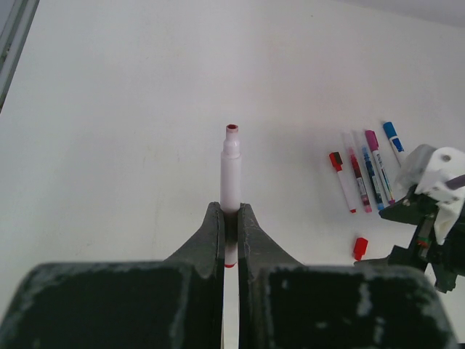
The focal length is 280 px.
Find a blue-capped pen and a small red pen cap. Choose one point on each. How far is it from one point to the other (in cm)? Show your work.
Blue-capped pen: pixel (370, 170), depth ≈ 48.0 cm
Small red pen cap: pixel (335, 156), depth ≈ 47.1 cm
Gap across the image ≈ 6.9 cm
Depth gap = 48.0 − 47.1 = 0.9 cm
Distance = √(gap across the image² + depth gap²) = √(6.9² + 0.9²) = 7.0 cm
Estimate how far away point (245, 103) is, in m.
0.485
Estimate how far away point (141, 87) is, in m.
0.453
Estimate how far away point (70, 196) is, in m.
0.369
